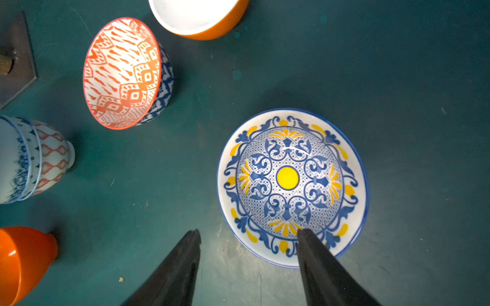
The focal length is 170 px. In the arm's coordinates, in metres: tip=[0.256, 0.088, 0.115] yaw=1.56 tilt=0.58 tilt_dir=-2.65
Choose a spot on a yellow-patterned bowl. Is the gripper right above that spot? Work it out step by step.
Yellow-patterned bowl: at (287, 177)
Where the gripper would land: (275, 201)
Offset right in the image ≈ 0.012 m
Offset up in the image ≈ 0.024 m
Image right, in the arm's axes = (cos(yaw), sin(yaw)) = (cos(1.56), sin(1.56)) = (0.011, 1.000)
Image up, in the arm's axes = (-sin(yaw), cos(yaw)) = (-1.000, 0.011)
Move = offset right * image right + offset up * image up = 0.012 * (0.011, 1.000) + 0.024 * (-1.000, 0.011) = (-0.024, 0.012) m
Goal = tip + move = (0.256, 0.088) + (-0.024, 0.012) = (0.232, 0.100) m
Distance to move = sqrt((-0.024)^2 + 0.012^2) = 0.027 m
Lined up (within 0.02 m)? 0.027 >= 0.02, so no
